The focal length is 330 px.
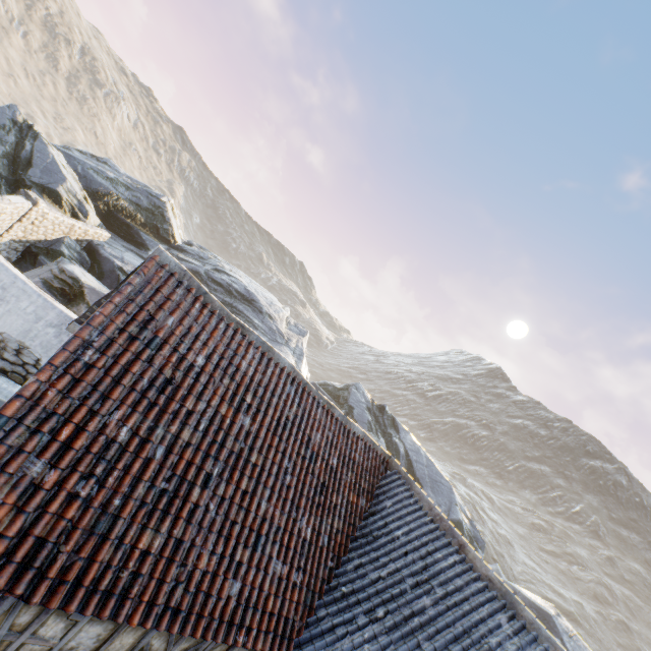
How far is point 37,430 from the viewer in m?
3.58

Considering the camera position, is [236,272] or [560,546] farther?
[560,546]

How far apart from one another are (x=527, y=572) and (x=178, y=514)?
52.3 meters

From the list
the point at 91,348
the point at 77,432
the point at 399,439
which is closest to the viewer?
the point at 77,432

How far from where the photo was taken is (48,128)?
75938 millimetres

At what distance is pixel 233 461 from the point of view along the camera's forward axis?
17.6ft

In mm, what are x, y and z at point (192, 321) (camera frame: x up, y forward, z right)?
(60, 5527, -2254)

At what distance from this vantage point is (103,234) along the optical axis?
57.1 feet

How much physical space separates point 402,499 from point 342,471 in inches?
71.7

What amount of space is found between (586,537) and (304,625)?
8467 centimetres

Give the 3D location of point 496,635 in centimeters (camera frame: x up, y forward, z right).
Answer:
(-517, 543, 286)

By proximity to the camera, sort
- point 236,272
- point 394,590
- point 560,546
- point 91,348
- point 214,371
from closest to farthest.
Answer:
1. point 91,348
2. point 214,371
3. point 394,590
4. point 236,272
5. point 560,546

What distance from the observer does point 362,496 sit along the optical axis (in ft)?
25.5

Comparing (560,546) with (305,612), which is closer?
(305,612)

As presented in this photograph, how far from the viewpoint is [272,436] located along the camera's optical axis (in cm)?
614

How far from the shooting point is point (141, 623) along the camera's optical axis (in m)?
3.84

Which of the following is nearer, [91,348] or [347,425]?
[91,348]

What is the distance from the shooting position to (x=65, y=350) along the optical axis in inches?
156

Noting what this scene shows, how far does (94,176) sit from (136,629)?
22596 millimetres

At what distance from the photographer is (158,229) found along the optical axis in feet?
76.4

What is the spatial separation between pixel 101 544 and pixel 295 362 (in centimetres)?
1854

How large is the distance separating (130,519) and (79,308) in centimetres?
981

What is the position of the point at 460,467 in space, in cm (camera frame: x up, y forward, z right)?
(-3210, 7362, 3049)
